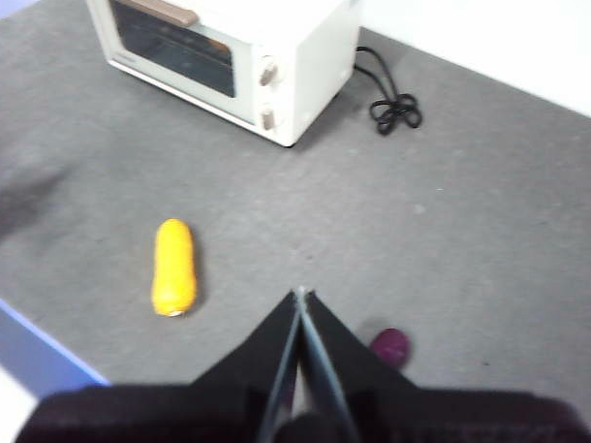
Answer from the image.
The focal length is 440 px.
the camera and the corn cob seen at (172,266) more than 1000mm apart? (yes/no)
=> no
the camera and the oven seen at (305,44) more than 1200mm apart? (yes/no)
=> no
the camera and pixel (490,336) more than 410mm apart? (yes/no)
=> yes
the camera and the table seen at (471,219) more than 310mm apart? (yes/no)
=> yes
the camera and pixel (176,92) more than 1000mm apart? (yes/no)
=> no
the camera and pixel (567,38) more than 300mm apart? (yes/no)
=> yes
